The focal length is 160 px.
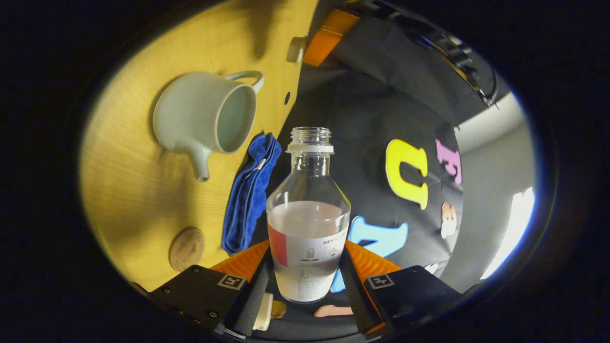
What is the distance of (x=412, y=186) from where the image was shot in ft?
1.731

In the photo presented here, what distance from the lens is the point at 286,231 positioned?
8.6 cm

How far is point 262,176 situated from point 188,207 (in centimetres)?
20.9

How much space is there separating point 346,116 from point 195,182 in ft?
1.973

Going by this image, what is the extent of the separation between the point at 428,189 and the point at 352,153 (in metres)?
0.445

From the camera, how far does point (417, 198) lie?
51.7 centimetres

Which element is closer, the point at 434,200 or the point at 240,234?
the point at 240,234

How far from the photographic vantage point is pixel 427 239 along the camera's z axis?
0.474 metres

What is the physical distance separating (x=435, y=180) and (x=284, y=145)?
2.508ft

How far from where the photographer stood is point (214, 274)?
0.060 metres

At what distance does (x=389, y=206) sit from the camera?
0.486 m

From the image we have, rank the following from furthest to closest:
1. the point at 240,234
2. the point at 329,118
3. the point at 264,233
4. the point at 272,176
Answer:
the point at 329,118 > the point at 272,176 > the point at 264,233 > the point at 240,234

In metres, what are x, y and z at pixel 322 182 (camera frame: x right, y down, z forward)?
(0.011, 0.005, 0.096)

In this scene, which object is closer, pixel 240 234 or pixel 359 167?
pixel 240 234

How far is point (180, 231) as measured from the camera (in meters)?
0.117

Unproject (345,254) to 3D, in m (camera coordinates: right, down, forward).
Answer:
(0.033, 0.073, 0.107)

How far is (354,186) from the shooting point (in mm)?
495
